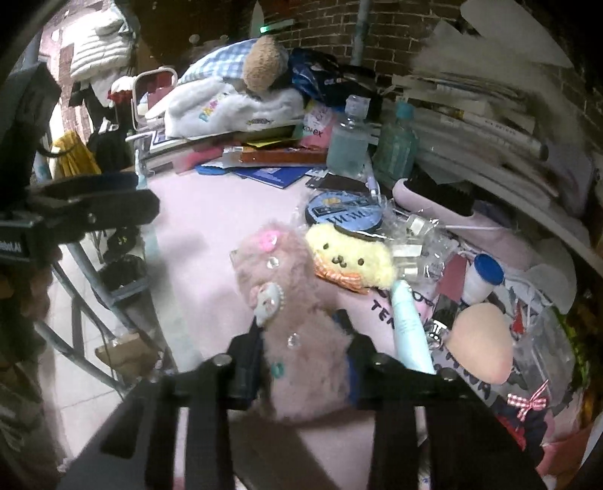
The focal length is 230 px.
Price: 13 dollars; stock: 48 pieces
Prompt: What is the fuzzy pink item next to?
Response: It is next to a yellow plush character face.

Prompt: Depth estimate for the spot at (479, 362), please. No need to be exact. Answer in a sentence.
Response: The spot at (479, 362) lies at roughly 10 cm from the camera.

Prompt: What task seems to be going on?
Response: Gripping a fuzzy pink item on a cluttered table

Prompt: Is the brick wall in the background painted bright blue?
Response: No, it's dark brownish.

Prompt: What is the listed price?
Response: 13 dollars

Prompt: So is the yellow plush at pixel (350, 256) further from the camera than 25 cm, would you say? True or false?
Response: false

